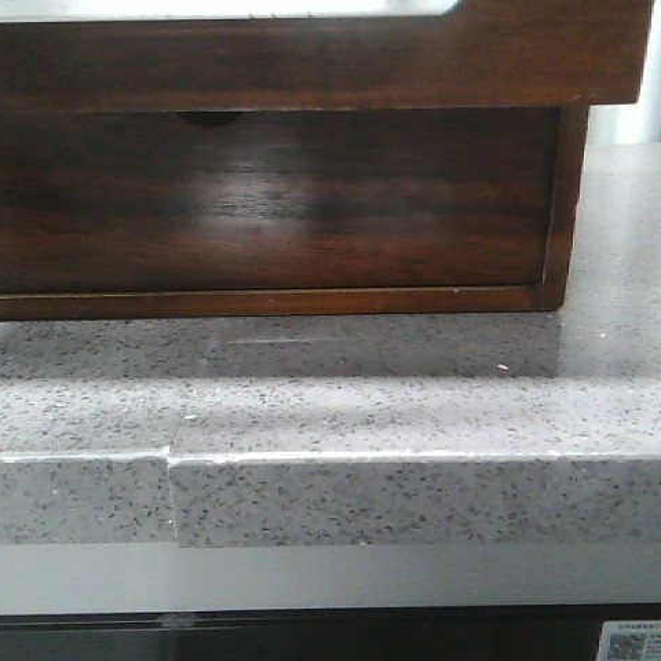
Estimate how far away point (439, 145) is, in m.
0.317
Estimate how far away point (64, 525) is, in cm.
25.1
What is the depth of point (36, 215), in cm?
32.7
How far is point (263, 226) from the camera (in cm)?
33.1
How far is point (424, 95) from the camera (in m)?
0.221
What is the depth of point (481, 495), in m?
0.243
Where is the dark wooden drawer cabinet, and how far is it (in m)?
(11, 215), 0.326 m
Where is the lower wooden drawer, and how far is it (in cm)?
(408, 197), 32.5 cm
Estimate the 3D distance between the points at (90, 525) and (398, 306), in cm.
17.6
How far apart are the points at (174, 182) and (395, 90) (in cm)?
14.1
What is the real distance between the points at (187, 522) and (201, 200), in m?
0.154
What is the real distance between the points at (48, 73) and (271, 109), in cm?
7.3
